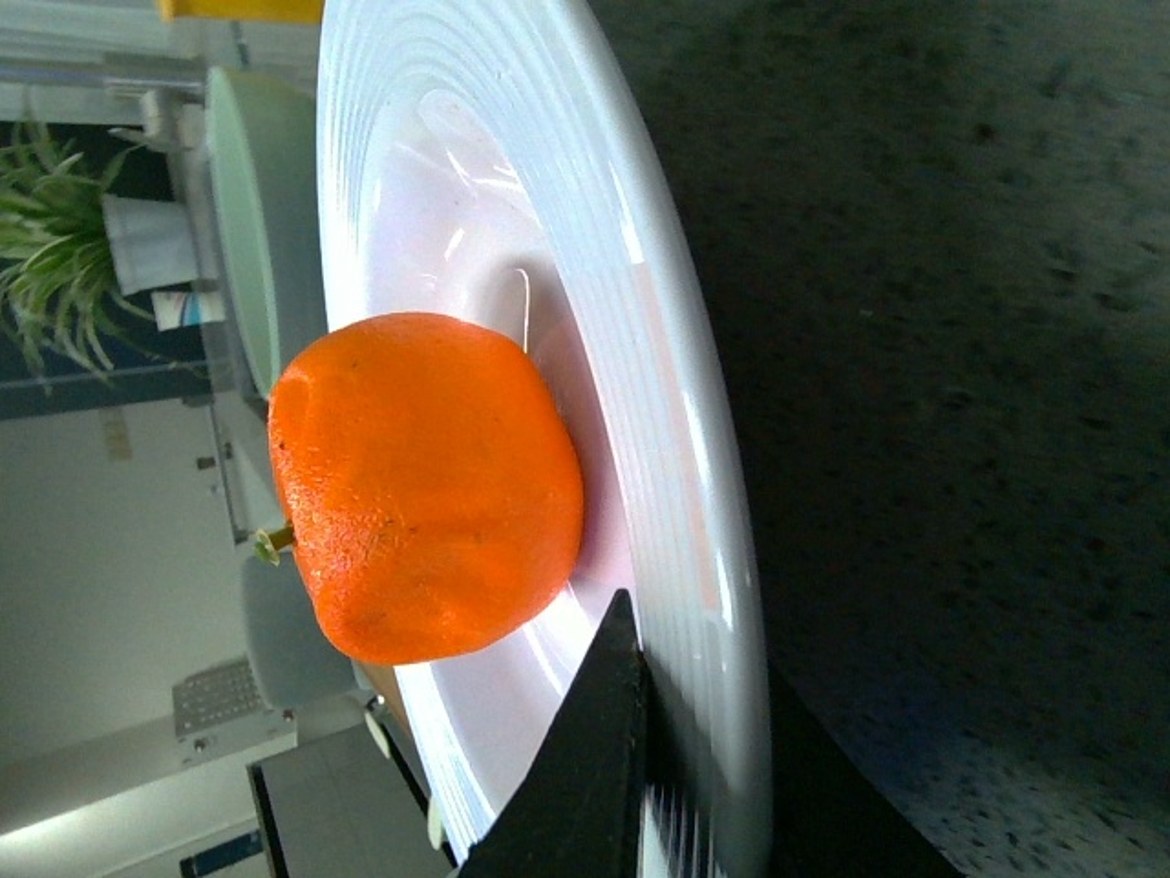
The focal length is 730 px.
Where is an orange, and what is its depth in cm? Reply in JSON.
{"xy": [432, 494], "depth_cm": 13.2}
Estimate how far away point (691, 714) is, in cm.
7.2
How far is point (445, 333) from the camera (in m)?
0.15
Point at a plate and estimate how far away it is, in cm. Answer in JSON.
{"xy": [494, 192], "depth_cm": 15.9}
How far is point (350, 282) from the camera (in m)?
0.23
